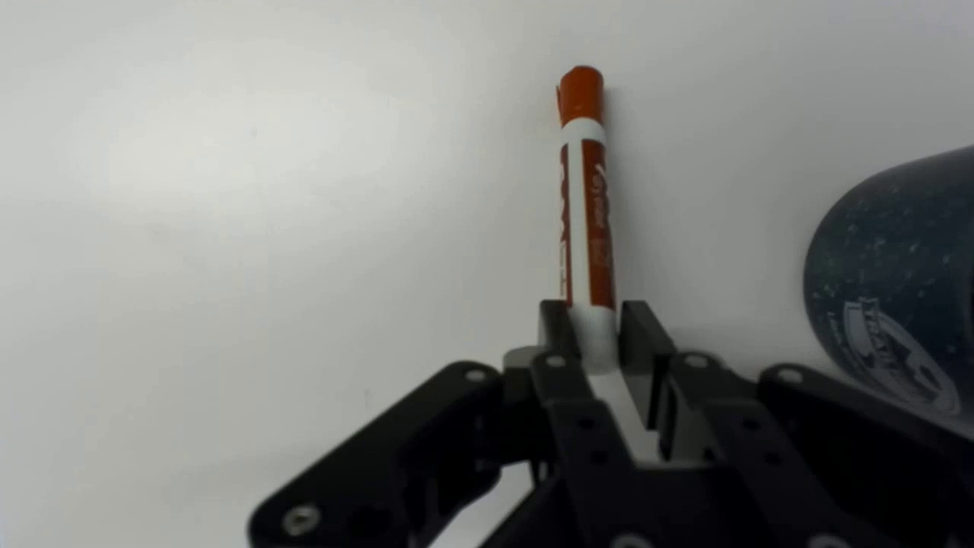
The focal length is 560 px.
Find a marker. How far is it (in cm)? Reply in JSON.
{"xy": [587, 282], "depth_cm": 17.7}
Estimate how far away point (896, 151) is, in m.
0.223
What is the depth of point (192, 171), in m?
0.230
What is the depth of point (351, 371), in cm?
23.0
